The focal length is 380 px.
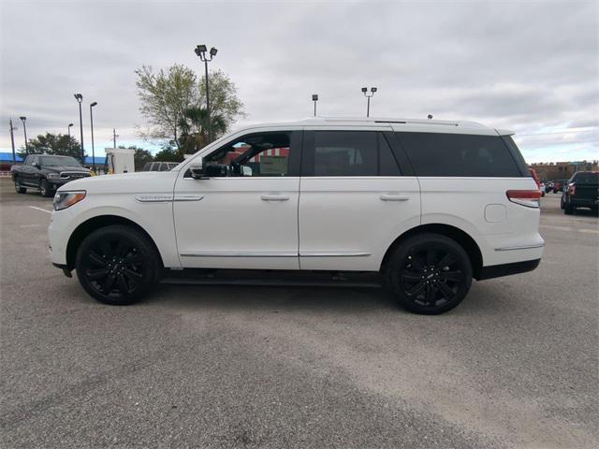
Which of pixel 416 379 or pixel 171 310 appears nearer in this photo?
pixel 416 379

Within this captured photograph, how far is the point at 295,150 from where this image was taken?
13.1 feet

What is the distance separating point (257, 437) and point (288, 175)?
2481mm

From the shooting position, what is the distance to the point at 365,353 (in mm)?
3203

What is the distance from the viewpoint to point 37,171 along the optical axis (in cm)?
1670

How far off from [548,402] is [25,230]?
10523mm

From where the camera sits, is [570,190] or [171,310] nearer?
[171,310]

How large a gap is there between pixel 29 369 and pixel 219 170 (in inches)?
91.2

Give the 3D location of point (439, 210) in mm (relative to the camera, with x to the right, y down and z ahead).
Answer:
(1425, -138, 3850)

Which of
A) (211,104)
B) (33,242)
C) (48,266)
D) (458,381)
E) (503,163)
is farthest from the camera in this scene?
(211,104)

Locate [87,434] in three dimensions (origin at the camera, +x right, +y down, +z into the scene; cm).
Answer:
(-122, 121, 218)

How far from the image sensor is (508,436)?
2240 millimetres

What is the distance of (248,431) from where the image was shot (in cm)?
223

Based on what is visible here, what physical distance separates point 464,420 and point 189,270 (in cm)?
299

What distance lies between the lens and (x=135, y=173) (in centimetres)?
435

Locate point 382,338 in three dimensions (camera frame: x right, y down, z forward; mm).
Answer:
(762, 1046, 3479)

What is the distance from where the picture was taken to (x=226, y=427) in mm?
2250

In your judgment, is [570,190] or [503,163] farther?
[570,190]

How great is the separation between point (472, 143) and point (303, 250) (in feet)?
6.91

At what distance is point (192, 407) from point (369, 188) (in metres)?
2.53

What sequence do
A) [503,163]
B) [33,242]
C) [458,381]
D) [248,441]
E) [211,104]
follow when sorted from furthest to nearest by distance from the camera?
[211,104]
[33,242]
[503,163]
[458,381]
[248,441]

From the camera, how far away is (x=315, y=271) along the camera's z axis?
4086 millimetres

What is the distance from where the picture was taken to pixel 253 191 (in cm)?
391
